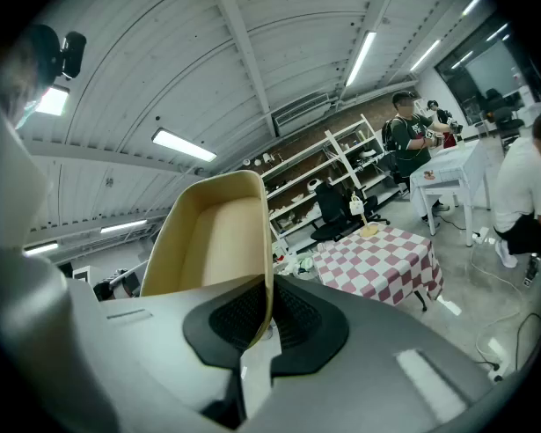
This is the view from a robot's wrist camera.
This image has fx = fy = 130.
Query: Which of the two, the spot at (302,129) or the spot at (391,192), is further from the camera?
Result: The spot at (302,129)
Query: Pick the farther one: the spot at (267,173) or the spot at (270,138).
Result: The spot at (270,138)
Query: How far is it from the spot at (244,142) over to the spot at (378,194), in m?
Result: Approx. 3.49 m
